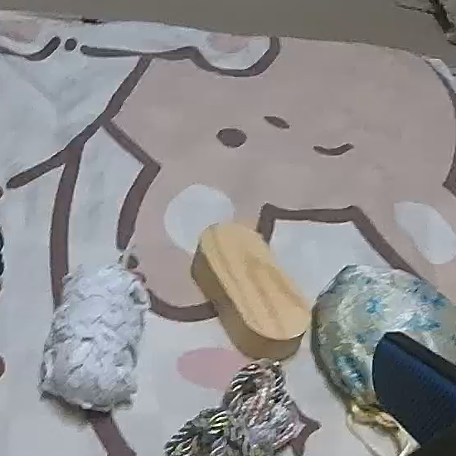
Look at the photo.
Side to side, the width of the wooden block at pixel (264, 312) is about 47 mm.
